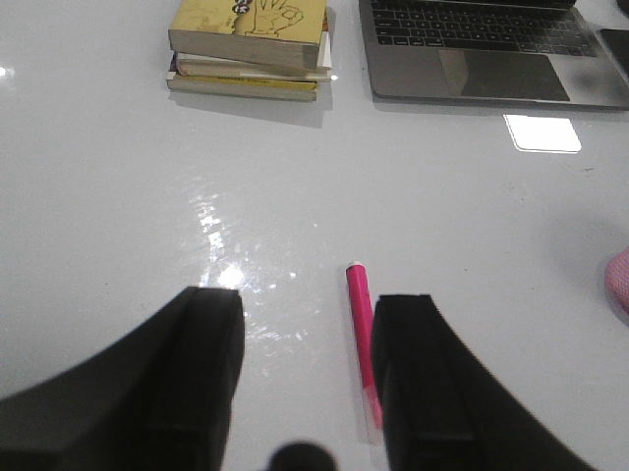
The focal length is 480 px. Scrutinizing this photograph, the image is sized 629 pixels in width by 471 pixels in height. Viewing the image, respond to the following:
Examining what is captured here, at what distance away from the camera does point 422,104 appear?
1.719ft

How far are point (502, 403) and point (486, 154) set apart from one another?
1.445 ft

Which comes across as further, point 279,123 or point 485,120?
point 485,120

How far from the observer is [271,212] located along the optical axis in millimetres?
417

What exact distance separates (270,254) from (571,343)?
0.790 feet

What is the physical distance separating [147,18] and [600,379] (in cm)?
58.0

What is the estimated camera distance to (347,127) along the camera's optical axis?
1.614 feet

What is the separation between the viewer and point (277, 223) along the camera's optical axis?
1.347ft

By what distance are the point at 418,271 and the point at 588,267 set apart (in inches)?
5.89

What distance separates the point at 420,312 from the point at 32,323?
32.3 cm

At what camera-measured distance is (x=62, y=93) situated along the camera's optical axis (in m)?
0.481

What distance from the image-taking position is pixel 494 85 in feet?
1.771

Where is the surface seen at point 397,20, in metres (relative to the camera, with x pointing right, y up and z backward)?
(0.102, 0.241, -0.604)

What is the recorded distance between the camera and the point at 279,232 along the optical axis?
0.405 metres

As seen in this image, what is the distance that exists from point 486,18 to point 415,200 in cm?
33.0

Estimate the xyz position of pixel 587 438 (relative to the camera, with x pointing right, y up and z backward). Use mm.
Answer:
(184, -152, -328)

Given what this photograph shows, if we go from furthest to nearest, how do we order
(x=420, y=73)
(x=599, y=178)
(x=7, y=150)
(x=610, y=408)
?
(x=420, y=73)
(x=599, y=178)
(x=7, y=150)
(x=610, y=408)

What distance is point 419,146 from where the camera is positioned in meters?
0.485

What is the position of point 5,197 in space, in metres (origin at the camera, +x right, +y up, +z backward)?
(-0.255, 0.013, -0.400)

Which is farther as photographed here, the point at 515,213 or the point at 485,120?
the point at 485,120

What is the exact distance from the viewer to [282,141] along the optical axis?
471 mm

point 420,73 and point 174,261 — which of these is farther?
point 420,73

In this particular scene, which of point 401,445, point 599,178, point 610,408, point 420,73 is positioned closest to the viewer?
point 401,445
